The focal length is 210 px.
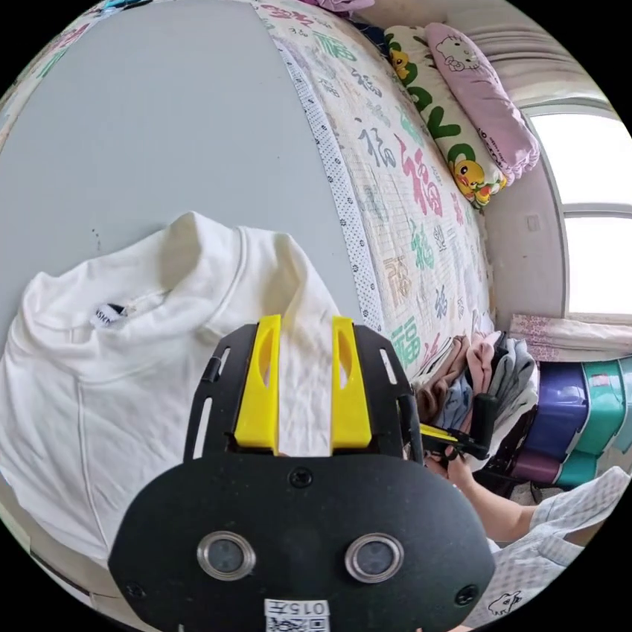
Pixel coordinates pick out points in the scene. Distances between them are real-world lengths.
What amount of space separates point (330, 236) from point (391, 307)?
0.152m

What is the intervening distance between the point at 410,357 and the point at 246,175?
1.243 ft

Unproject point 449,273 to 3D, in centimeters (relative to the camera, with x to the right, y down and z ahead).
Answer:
(35.1, -11.0, 47.6)

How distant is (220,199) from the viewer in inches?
6.27

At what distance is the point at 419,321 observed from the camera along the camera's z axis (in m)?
0.373

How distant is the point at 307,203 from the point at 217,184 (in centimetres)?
10.0

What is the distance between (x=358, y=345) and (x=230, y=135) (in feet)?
0.784

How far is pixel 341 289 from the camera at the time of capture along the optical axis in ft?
0.806

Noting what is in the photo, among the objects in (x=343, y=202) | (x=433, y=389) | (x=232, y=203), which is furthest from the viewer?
(x=433, y=389)

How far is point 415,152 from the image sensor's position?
0.409 m

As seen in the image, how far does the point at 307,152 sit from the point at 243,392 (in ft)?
0.895

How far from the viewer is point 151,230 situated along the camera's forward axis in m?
0.126

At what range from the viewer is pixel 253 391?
76 mm

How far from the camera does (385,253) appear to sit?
11.93 inches

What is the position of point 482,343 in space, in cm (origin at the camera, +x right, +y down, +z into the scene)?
(35.4, 5.9, 36.0)

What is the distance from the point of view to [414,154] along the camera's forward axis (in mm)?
405

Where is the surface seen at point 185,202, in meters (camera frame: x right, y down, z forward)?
(-0.111, -0.097, 0.141)

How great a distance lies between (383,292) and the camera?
11.84 inches

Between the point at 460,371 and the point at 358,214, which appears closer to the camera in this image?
the point at 358,214

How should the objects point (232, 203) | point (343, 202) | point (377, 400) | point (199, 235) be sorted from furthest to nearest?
point (343, 202)
point (232, 203)
point (199, 235)
point (377, 400)

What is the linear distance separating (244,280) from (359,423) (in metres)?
0.139

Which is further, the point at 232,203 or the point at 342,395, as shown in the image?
the point at 232,203
